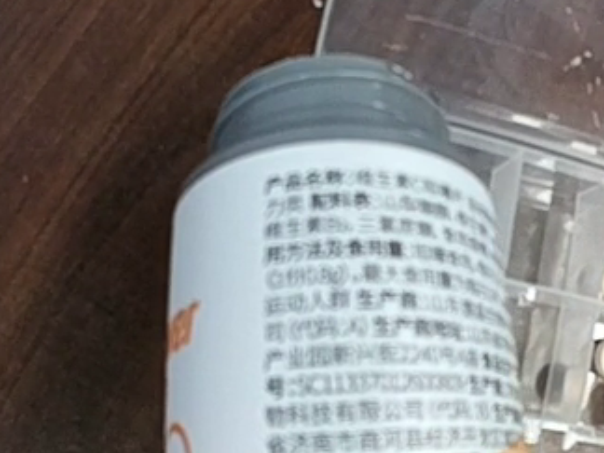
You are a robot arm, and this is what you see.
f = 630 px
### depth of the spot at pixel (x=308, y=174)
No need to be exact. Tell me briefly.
Close to 80 millimetres.

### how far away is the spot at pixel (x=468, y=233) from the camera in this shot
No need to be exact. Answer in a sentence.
The spot at pixel (x=468, y=233) sits about 81 millimetres away.

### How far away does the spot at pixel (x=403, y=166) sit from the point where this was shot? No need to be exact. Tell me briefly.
Looks like 81 millimetres.

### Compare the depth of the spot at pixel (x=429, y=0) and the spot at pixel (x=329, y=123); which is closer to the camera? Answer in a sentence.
Pretty sure it's the spot at pixel (x=329, y=123).

